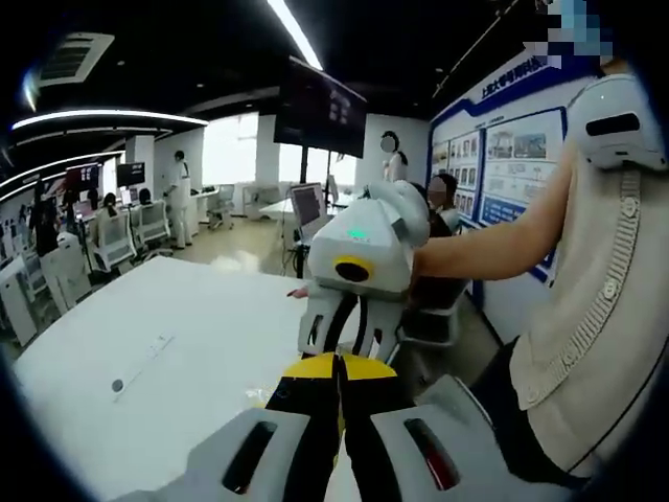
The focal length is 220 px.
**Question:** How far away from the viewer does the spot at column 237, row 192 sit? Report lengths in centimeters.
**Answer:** Roughly 468.8 cm.

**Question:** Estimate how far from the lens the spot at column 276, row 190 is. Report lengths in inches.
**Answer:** Roughly 184.5 in.

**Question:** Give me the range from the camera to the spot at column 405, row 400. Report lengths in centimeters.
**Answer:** Roughly 6.1 cm.

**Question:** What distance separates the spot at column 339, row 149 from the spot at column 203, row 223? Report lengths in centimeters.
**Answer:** Roughly 460.2 cm.

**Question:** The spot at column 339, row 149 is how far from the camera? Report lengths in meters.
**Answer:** Roughly 0.958 m.

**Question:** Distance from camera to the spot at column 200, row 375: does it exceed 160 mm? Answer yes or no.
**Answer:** Yes.

